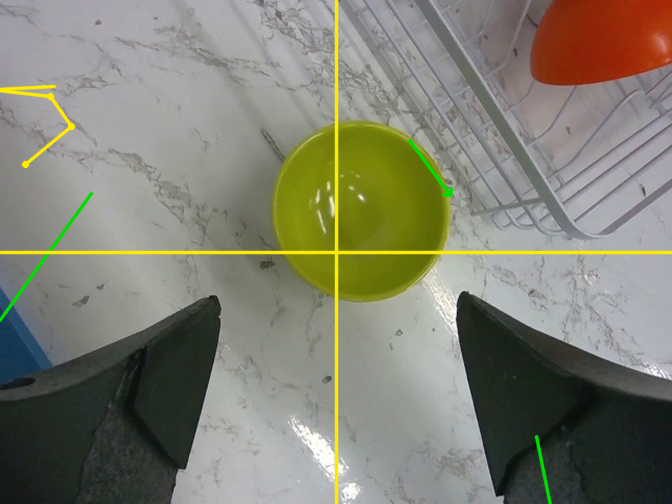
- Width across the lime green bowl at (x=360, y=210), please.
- 108mm
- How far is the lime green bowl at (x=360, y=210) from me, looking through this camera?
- 296mm
